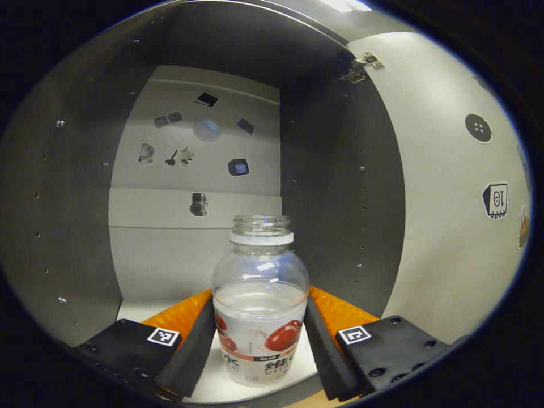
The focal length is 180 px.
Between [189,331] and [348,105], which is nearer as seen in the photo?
[189,331]

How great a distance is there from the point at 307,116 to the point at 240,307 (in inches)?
14.59

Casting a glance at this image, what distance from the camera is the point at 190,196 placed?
28.2cm

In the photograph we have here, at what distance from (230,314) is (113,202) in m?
0.282

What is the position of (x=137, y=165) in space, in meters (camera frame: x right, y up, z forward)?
(-0.232, 0.079, 0.246)

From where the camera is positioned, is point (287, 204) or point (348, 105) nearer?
point (348, 105)

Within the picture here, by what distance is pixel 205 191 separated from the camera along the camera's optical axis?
0.296 m

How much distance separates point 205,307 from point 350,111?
337mm

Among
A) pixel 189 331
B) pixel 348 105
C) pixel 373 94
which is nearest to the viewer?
pixel 189 331

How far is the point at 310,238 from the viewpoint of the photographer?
30.7 cm

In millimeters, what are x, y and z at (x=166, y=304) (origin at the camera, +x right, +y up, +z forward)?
(-190, -213, 244)

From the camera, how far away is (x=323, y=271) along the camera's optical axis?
271mm

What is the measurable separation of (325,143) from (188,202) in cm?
26.0

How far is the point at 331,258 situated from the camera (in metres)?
0.262

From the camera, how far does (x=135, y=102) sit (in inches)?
9.02

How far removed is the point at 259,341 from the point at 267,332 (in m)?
0.011

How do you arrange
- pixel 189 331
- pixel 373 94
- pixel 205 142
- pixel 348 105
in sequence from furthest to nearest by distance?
pixel 205 142 → pixel 348 105 → pixel 373 94 → pixel 189 331

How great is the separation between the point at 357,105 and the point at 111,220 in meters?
0.457

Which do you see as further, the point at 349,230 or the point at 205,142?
the point at 205,142

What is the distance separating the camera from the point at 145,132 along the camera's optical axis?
9.85 inches

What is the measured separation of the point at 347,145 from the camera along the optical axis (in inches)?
9.86

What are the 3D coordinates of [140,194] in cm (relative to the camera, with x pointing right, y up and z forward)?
(-21.7, 1.9, 24.3)

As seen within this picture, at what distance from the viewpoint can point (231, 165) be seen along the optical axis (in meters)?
0.331
